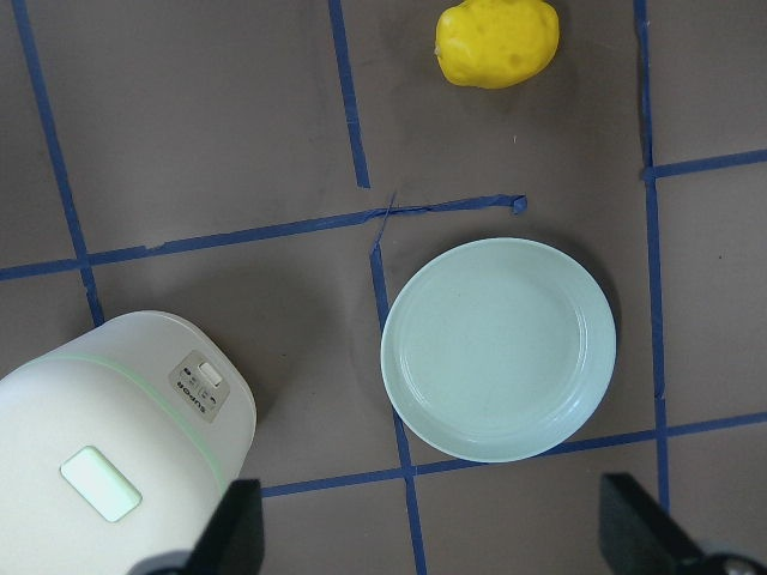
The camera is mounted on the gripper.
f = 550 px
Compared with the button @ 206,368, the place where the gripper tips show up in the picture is lower.
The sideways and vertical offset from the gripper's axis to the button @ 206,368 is 147 mm to the left and 25 mm down.
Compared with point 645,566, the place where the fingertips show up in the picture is higher.
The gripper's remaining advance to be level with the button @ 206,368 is 252 mm.
